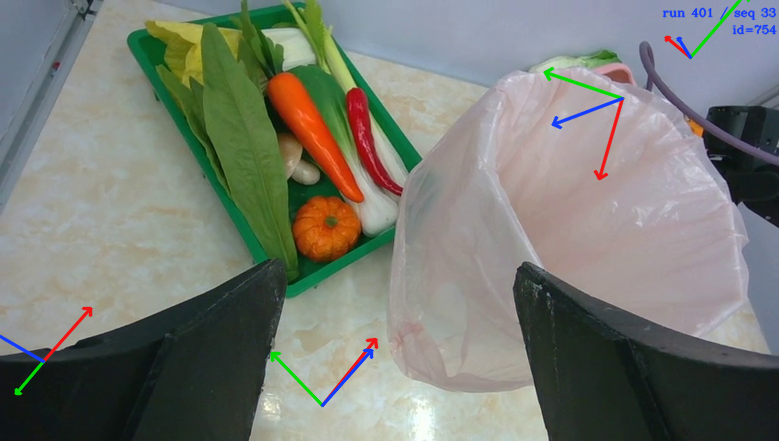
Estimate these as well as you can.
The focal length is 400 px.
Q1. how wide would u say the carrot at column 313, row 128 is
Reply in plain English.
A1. 3.5 cm

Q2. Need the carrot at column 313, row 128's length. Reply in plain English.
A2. 16.7 cm or so.

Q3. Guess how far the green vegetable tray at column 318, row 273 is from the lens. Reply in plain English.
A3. That's 41.6 cm.

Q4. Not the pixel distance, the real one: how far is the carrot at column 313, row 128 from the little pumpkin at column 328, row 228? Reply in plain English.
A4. I'd say 11.4 cm.

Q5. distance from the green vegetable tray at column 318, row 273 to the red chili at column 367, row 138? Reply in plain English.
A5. About 17.9 cm, straight-line.

